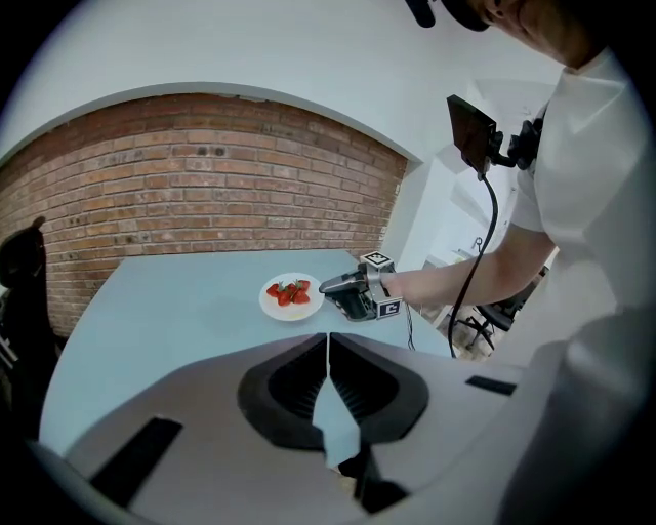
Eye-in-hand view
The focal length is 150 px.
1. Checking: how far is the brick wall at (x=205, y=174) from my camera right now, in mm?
482 millimeters.
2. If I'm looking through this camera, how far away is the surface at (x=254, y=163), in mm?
554 millimeters.
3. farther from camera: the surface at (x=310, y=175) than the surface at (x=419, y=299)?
Yep.
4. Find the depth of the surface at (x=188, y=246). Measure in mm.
570 millimeters.
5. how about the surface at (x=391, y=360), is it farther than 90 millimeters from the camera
Nope.
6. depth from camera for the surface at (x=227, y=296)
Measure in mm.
450 millimeters.
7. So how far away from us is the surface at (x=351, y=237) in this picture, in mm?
999 millimeters.
